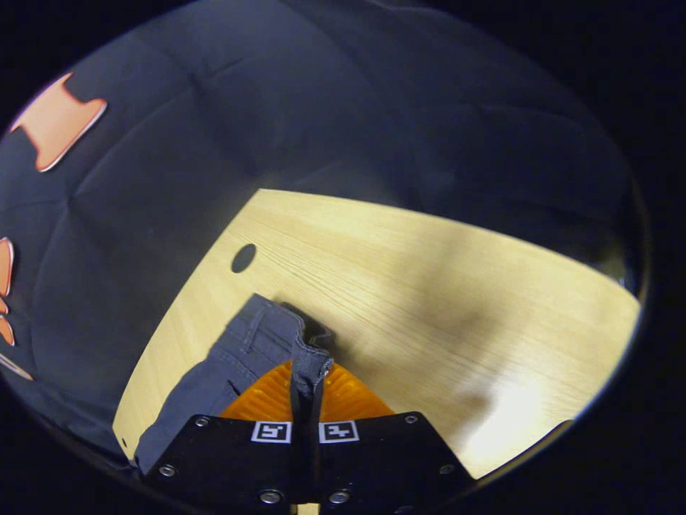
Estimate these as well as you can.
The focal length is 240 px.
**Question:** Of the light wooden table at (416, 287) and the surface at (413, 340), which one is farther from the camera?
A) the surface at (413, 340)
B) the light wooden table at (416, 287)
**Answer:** B)

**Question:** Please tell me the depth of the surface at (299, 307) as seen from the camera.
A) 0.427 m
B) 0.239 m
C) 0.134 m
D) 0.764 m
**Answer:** B)

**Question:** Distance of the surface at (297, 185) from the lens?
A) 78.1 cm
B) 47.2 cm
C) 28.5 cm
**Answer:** B)

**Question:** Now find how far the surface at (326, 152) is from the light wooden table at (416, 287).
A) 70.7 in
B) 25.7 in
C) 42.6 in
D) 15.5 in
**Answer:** D)

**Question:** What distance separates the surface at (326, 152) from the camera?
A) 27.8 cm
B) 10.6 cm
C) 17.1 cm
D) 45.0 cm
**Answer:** D)

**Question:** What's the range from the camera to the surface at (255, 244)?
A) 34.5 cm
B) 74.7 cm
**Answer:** A)

